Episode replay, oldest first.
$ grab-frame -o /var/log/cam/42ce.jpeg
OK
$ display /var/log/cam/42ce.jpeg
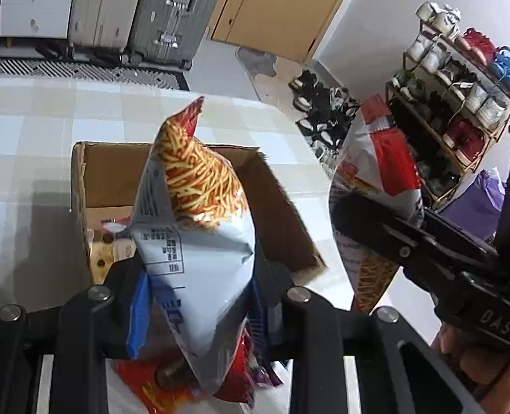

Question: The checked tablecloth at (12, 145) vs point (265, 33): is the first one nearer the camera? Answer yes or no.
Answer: yes

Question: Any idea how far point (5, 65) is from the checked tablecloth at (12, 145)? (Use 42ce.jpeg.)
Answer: Estimated: 1424 mm.

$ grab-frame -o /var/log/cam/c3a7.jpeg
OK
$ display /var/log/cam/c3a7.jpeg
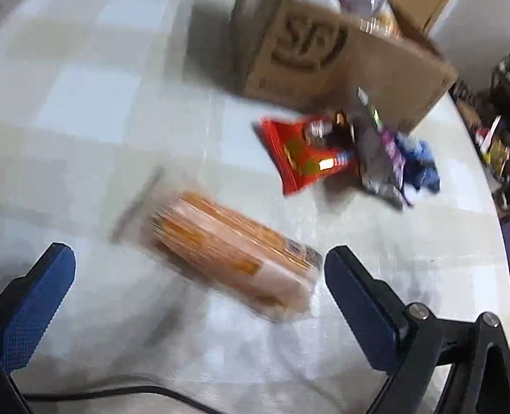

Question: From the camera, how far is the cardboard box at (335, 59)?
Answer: Around 252 mm.

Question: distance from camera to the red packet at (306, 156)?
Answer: 276 mm, roughly.

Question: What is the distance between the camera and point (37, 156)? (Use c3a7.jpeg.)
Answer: Roughly 205 mm from the viewpoint.

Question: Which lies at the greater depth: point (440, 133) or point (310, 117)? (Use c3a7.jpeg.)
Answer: The more distant is point (440, 133).

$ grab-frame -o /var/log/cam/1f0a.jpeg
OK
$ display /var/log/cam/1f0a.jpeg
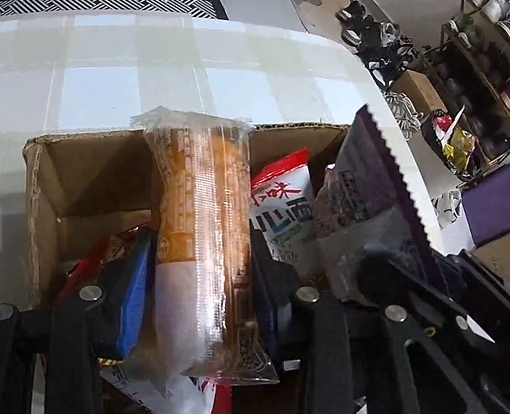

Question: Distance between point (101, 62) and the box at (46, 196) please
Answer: My estimate is 236 mm.

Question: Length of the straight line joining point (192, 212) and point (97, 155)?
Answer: Close to 81 mm.

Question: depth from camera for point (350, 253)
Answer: Maybe 152 mm.

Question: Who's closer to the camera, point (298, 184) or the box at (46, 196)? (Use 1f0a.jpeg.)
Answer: The box at (46, 196) is in front.

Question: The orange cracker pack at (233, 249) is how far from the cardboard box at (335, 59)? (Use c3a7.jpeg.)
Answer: The distance is about 196 mm.

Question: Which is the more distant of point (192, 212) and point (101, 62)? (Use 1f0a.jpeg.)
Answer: It's point (101, 62).

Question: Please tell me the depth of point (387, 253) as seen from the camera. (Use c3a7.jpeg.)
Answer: Roughly 302 mm from the viewpoint.

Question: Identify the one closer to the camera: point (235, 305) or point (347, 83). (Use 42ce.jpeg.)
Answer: Pretty sure it's point (235, 305).

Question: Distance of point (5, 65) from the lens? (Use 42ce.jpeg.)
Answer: Its depth is about 1087 mm.

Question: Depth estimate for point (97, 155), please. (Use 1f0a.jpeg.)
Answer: Somewhere near 152 mm.

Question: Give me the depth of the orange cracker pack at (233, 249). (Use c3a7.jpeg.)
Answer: It's roughly 205 mm from the lens.

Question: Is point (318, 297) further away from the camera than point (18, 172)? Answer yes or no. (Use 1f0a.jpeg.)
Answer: no

